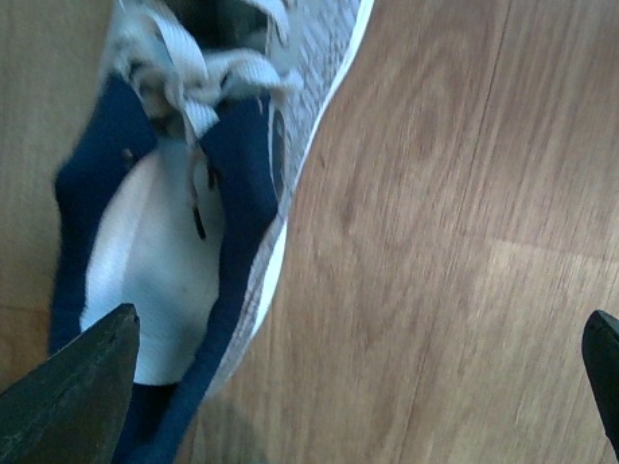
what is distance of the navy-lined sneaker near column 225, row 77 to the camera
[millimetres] The depth is 138mm.
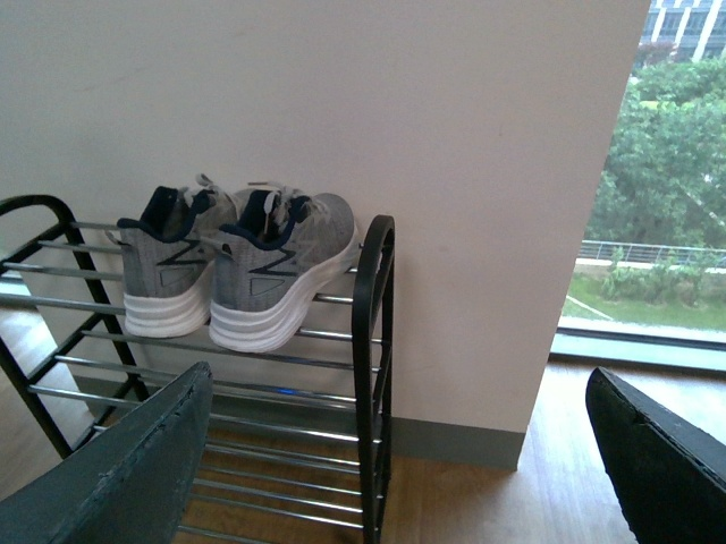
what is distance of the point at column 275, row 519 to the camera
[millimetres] The depth is 810mm.
